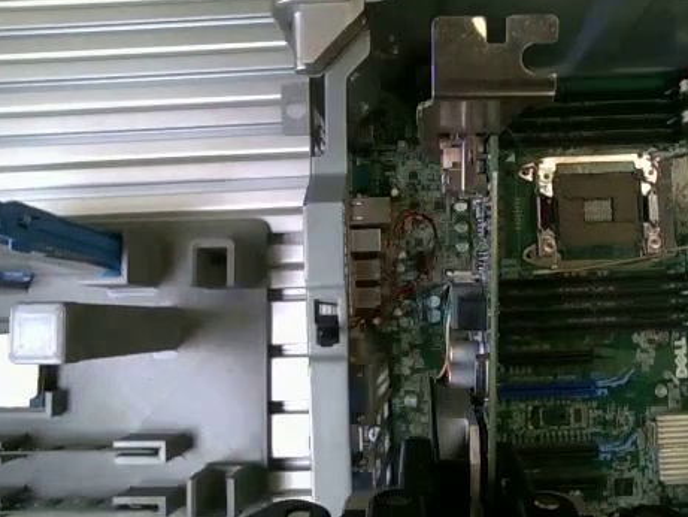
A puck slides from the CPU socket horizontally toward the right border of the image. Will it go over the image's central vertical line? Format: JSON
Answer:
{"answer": "no"}
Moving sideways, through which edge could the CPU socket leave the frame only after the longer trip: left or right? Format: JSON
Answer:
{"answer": "left"}
